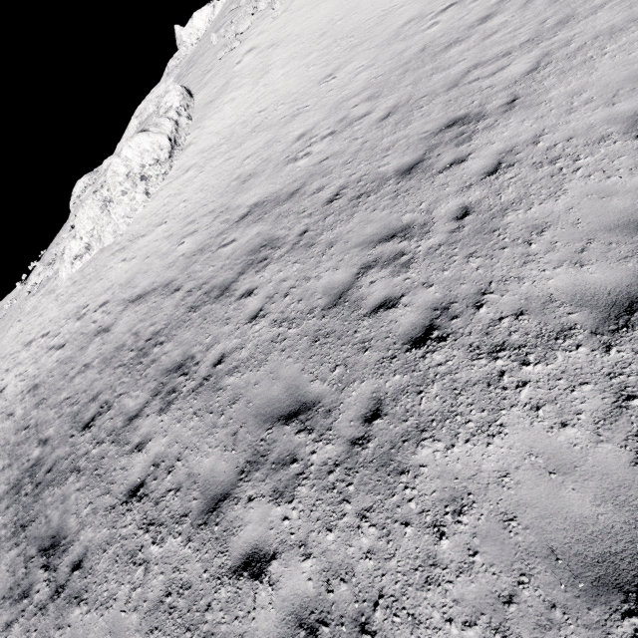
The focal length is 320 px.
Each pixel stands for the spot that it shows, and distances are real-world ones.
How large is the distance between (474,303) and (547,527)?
2742 mm

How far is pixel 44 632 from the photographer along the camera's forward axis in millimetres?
4957

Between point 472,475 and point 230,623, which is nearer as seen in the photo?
point 472,475

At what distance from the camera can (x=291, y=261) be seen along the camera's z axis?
8125 millimetres

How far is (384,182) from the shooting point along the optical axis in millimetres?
8195

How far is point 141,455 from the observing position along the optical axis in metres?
6.49

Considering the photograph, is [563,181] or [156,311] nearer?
[563,181]

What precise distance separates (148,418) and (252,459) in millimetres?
3701

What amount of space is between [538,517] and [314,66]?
20.3 metres

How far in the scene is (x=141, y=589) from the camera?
450 centimetres

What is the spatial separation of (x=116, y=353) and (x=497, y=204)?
1167 centimetres

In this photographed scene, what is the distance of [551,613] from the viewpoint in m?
2.44

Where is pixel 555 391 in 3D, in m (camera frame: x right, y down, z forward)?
(2.52, 0.77, 3.39)

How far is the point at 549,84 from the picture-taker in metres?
7.24

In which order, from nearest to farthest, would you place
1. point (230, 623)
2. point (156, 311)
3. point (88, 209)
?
point (230, 623), point (156, 311), point (88, 209)

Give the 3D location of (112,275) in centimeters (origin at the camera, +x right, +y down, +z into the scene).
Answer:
(-1083, -227, 1670)

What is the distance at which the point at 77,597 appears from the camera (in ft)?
16.6

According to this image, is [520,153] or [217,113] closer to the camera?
[520,153]

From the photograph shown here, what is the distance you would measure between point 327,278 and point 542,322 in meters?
4.06

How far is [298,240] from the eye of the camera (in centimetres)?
859

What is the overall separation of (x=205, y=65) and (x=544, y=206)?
29.3 metres

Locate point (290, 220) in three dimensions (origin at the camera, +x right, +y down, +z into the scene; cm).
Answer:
(-85, -295, 959)

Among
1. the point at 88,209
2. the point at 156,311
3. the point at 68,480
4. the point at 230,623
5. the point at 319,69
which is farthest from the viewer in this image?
the point at 88,209
